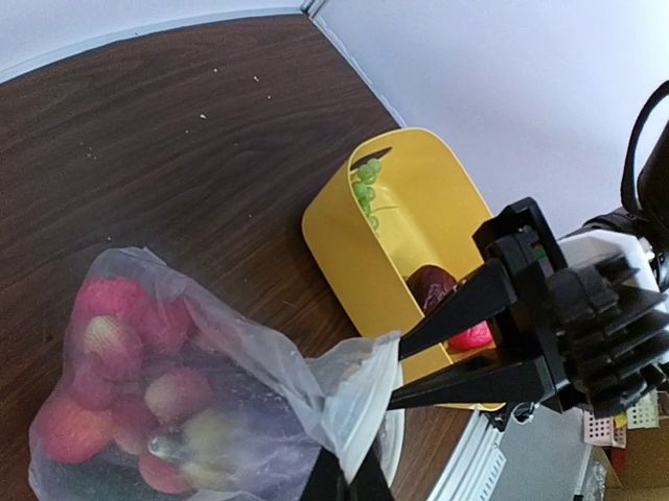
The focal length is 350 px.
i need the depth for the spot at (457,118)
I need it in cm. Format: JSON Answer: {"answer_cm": 56.4}
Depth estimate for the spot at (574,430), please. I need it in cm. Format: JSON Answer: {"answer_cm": 66.2}
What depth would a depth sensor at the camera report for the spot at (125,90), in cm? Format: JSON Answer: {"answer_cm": 31.3}
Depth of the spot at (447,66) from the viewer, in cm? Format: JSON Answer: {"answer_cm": 52.2}
